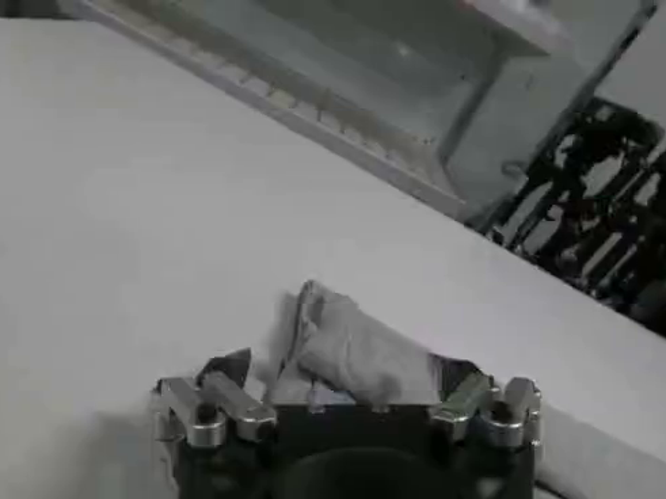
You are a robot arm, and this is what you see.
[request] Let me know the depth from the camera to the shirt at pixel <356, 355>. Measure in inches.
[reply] 10.0 inches.
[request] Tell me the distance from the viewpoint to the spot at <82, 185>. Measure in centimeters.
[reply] Its depth is about 27.9 centimeters.
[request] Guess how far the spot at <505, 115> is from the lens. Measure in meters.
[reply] It's 1.035 meters away.
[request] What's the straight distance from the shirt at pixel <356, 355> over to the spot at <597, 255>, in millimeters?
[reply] Roughly 1169 millimeters in a straight line.
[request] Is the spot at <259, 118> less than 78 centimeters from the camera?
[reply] Yes.
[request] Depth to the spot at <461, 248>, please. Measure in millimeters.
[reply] About 543 millimeters.
